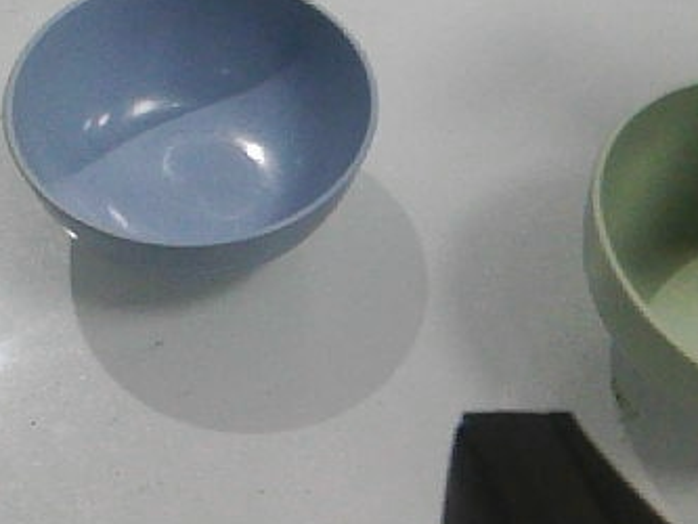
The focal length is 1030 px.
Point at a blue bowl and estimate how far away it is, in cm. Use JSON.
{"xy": [193, 112], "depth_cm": 43.2}
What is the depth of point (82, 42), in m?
0.41
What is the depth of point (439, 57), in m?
0.46
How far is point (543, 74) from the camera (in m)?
0.45
